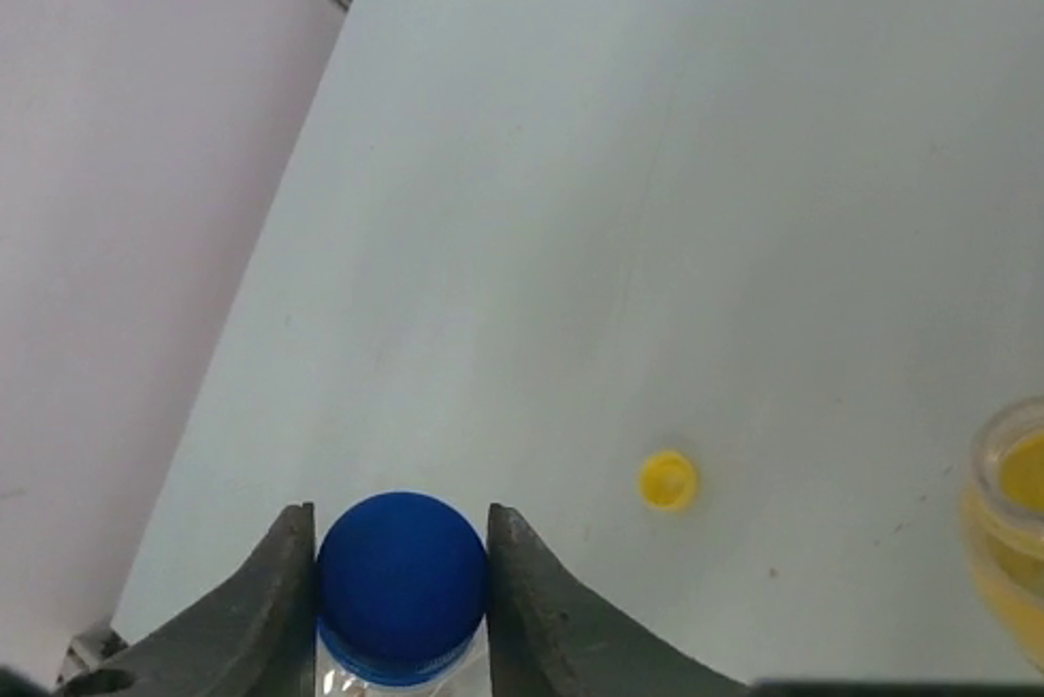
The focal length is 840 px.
A rangefinder aimed at the yellow cap @ [667, 480] accidentally measured the yellow bottle @ [1028, 491] instead. Is the resulting reading for the yellow cap @ [667, 480] too low or too high?
(A) too low
(B) too high

(A) too low

If the photo were cut along a vertical line running between the yellow cap @ [667, 480] and the blue cap @ [401, 559], which piece would hold the blue cap @ [401, 559], the right or left one?
(A) left
(B) right

(A) left

In the camera's view, should the gripper head left or right to get from the yellow bottle @ [1028, 491] to the blue cap @ [401, 559]?
(A) right
(B) left

(B) left

If the camera focused exactly on the yellow cap @ [667, 480], would the yellow bottle @ [1028, 491] be blurred because it lies in front of the focus or behind the focus?
(A) behind the focus
(B) in front of the focus

(B) in front of the focus

